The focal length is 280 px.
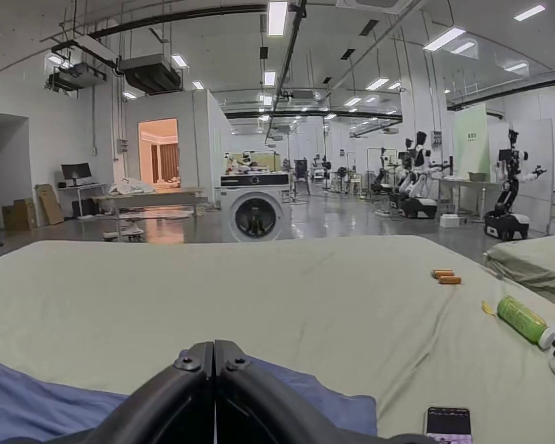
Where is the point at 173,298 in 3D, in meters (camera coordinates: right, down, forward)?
(-0.259, 0.199, 0.662)

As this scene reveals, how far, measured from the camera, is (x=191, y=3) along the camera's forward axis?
5.070 m

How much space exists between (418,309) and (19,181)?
6.504 meters

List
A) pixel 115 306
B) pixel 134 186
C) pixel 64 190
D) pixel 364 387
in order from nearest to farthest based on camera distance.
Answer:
pixel 364 387 → pixel 115 306 → pixel 134 186 → pixel 64 190

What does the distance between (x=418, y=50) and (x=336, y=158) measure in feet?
13.133

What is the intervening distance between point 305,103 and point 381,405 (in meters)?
8.931

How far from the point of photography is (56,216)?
4.572 m

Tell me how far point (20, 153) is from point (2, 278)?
216.50 inches

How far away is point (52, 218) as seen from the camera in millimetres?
4437

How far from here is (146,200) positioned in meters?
2.197

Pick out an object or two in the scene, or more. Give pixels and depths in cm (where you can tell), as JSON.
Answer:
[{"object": "shirt", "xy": [32, 403], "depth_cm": 24.4}, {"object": "phone", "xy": [448, 431]}, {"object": "green bottle", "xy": [521, 318]}]

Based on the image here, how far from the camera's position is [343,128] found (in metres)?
8.134

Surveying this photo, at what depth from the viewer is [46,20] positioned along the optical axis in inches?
159.81

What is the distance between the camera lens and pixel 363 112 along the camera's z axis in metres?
8.140

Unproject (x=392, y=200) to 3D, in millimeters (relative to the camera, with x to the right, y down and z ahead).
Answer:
(2564, -458, 5950)

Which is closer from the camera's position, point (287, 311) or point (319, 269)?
point (287, 311)

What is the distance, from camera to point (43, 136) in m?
4.263

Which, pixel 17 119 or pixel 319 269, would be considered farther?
pixel 17 119
